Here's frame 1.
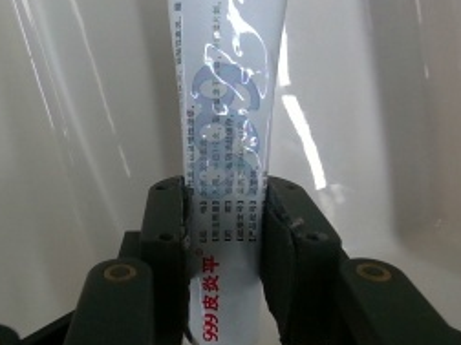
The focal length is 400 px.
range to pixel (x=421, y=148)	0.171 meters
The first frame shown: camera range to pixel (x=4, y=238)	0.154 meters
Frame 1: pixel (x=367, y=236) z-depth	0.176 meters
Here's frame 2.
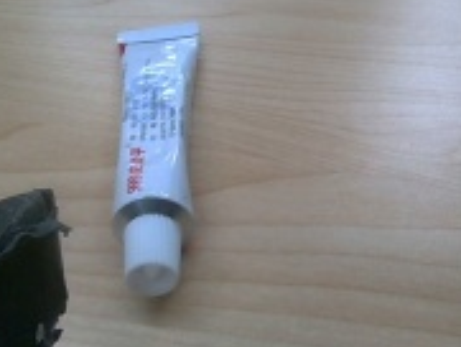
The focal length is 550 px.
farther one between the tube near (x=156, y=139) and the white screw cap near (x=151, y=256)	the tube
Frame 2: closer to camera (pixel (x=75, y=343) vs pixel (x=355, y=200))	pixel (x=75, y=343)
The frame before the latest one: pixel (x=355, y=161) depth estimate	0.170 meters
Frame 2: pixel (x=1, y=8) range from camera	0.279 meters
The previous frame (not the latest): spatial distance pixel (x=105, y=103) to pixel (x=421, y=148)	0.131 meters
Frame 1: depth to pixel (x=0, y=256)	0.154 meters
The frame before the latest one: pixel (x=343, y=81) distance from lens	0.165 meters
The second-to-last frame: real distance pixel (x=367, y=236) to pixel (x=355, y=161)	0.033 meters
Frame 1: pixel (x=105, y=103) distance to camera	0.160 meters
